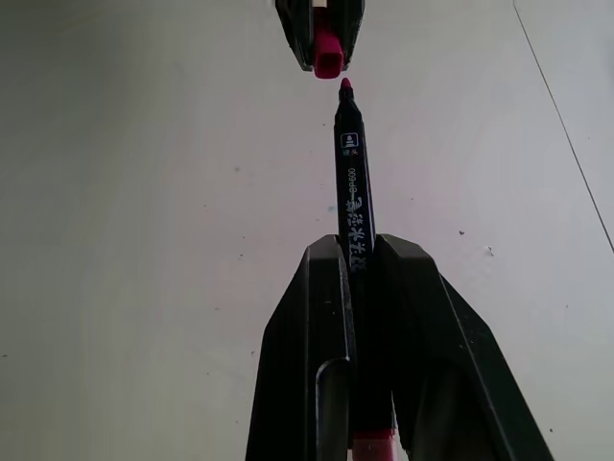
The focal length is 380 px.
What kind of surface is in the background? It is a plain, pale surface with a few small dark specks and a thin dark line on the right.
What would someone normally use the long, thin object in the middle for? It is normally used for writing or drawing.
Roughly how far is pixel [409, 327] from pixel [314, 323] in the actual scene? approx. 16 mm
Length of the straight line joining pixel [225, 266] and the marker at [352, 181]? approx. 108 mm
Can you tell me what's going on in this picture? A black gripper holds a dark marker with a pinkish-red tip just below a pinkish-red cap held by another black gripper, above a pale surface.
